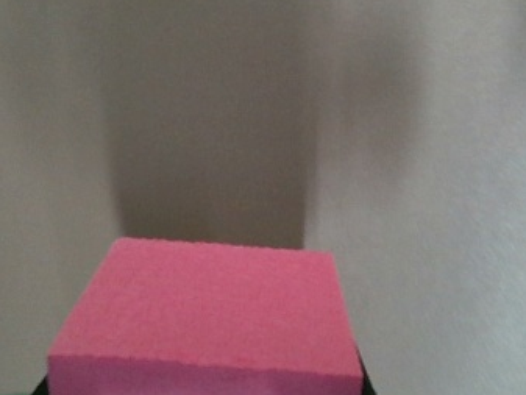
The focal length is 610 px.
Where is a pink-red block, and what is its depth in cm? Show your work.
Pixel: (205, 373)
Opposite edges: (49, 380), (361, 380)
Size in the image = 361 − 49 = 312 px
Actual size ≈ 6.0 cm
Distance from the camera = focal length × actual size / size in the image = 610 × 6.0 / 312 = 11.7 cm
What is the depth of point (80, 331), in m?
0.12
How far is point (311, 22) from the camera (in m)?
0.19
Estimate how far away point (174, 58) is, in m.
0.21
